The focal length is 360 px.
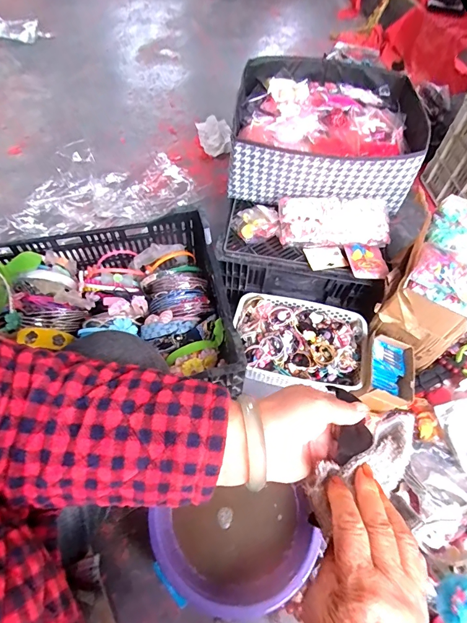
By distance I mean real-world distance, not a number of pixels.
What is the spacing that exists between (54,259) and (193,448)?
0.70 meters

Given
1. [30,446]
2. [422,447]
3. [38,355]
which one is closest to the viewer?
[30,446]

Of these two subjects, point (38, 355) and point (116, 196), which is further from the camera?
point (116, 196)

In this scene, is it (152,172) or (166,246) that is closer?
(166,246)

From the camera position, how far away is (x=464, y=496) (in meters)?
0.68

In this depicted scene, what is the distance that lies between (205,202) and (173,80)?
76.1 centimetres

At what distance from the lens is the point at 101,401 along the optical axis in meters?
0.27

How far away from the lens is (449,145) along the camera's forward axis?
1082mm

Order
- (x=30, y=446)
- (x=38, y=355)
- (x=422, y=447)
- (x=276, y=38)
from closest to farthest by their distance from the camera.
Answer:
(x=30, y=446), (x=38, y=355), (x=422, y=447), (x=276, y=38)

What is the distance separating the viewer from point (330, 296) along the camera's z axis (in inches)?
34.42

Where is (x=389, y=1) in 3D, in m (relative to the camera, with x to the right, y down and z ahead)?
(0.703, -1.394, 1.630)

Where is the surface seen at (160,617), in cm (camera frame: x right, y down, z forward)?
(-12.8, 53.6, 63.5)

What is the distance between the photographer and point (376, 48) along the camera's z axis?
169.9 cm

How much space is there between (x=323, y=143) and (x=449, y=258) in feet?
1.15

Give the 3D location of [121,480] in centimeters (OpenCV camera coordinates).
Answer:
(-8.2, 12.4, 26.5)

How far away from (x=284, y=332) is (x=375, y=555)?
56.2cm

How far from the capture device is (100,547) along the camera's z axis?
679 mm

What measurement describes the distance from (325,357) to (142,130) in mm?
1109

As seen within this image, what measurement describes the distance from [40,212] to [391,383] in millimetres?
1069

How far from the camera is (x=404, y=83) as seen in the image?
2.845 ft

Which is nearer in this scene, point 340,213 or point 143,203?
point 340,213

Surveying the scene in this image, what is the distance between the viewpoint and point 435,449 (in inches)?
30.04

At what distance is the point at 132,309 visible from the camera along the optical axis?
789 millimetres
